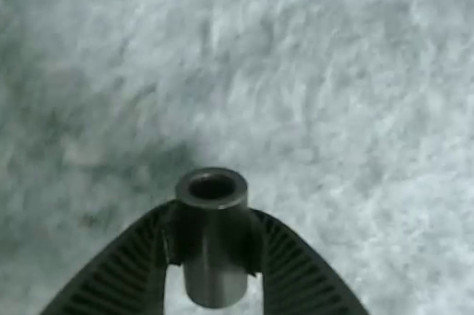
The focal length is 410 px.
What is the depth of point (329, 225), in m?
0.136
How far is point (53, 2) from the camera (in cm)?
13.4
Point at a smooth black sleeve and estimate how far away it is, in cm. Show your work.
Position in the image: (213, 251)
Endpoints: (206, 168), (212, 308)
Apparent span = √((212 − 206)² + (308 − 168)²) = 140 px
True span ≈ 4.0 cm
Depth = focal length × true span ÷ apparent span = 410 × 4.0 ÷ 140 = 11.7 cm
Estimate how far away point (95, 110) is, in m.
0.139
